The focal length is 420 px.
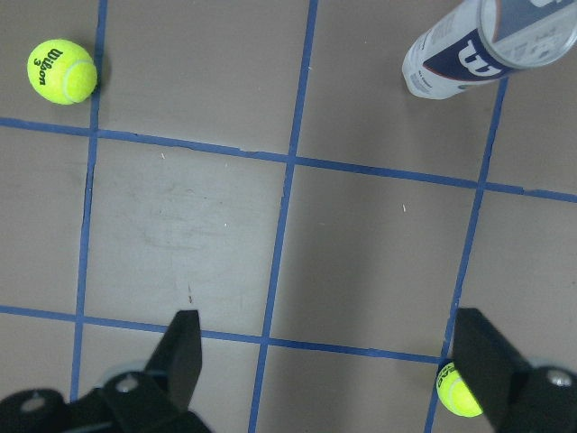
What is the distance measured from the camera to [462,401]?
0.510m

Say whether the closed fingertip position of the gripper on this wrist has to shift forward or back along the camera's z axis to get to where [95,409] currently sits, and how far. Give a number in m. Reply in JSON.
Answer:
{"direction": "back", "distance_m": 0.064}

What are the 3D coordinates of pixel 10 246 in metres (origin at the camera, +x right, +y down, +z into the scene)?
(-0.354, 0.040, 0.521)

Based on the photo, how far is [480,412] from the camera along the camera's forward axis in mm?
522

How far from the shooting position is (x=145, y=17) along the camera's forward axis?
0.483 meters

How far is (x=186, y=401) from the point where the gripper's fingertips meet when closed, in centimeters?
5.8

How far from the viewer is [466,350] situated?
13.3 centimetres

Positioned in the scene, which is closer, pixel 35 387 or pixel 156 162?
pixel 156 162

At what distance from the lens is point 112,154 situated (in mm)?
507

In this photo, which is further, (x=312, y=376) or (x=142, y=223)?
(x=312, y=376)

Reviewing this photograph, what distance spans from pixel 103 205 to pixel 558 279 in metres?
0.589

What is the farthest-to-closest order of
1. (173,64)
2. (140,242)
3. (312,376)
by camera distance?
(312,376)
(140,242)
(173,64)

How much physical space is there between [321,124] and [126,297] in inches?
12.85

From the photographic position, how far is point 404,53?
1.635 feet

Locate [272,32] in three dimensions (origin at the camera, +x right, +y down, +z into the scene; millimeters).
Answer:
(-27, -211, 490)

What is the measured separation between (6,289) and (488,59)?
0.592 m

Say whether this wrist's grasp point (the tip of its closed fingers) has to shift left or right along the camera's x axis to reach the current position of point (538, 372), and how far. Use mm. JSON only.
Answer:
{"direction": "right", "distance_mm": 48}

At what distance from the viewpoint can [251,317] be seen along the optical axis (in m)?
0.545

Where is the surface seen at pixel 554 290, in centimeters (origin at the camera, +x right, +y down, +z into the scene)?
(34.1, 10.0, 55.3)

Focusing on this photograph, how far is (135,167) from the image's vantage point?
510mm

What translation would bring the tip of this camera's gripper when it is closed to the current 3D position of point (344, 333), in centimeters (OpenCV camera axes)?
(5.3, 11.7, 39.4)

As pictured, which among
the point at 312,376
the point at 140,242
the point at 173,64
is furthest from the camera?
the point at 312,376

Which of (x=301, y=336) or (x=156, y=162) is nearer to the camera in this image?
(x=156, y=162)

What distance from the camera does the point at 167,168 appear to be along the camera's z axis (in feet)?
1.678

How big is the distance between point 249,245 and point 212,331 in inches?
4.89

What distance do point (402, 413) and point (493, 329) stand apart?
1.692ft

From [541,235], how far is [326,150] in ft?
0.978
